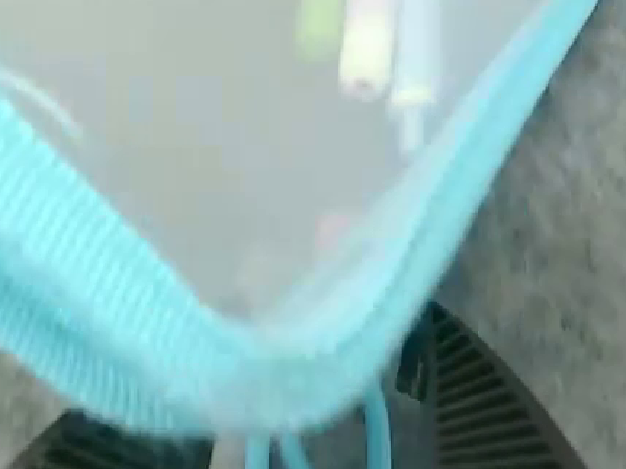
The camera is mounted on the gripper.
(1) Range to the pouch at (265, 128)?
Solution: 0.175 m
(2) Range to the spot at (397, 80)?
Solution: 0.181 m
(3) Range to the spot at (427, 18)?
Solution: 0.183 m
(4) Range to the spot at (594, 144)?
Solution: 0.201 m
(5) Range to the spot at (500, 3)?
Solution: 0.186 m
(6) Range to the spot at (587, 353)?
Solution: 0.189 m
